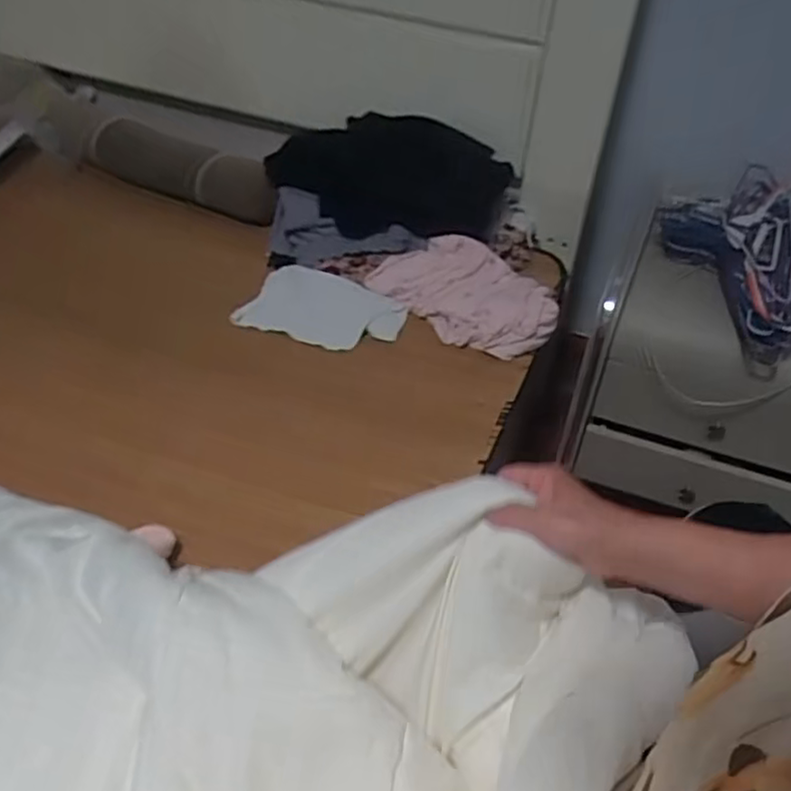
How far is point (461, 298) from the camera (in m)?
1.025
